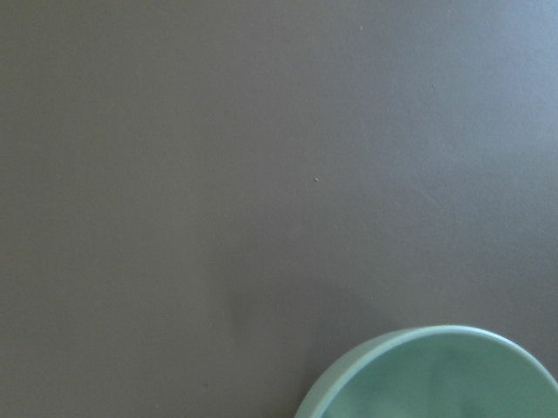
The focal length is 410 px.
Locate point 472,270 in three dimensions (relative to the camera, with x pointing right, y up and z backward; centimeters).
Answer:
(10.8, -3.3, -22.7)

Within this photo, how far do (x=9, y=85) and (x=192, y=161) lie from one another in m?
0.09

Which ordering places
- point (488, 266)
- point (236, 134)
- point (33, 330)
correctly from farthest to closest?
1. point (488, 266)
2. point (236, 134)
3. point (33, 330)

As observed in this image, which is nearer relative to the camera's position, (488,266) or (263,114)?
(263,114)

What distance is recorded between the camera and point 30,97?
0.599 feet

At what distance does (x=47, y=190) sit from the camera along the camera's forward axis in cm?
18.0

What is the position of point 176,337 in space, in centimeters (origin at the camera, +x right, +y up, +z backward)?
(-4.7, -5.8, -18.5)

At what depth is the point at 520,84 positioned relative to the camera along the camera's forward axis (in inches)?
9.95

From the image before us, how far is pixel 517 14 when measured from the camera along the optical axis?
259 millimetres

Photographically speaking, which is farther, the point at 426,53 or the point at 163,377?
the point at 426,53

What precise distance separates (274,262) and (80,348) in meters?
0.09

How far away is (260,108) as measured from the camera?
0.685 feet

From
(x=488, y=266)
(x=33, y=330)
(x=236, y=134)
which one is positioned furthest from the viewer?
(x=488, y=266)

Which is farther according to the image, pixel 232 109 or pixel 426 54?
pixel 426 54

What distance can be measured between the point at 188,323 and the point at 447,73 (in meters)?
0.20

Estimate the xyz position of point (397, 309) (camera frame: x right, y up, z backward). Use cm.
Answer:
(6.2, -5.2, -21.3)

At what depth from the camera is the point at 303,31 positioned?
22.0 cm

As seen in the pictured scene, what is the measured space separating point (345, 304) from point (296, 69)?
126 mm

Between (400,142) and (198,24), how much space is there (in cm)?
12.4

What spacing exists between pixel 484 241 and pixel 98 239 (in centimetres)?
20.5

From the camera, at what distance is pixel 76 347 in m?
0.17

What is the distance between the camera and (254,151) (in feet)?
0.67

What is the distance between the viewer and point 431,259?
8.74 inches
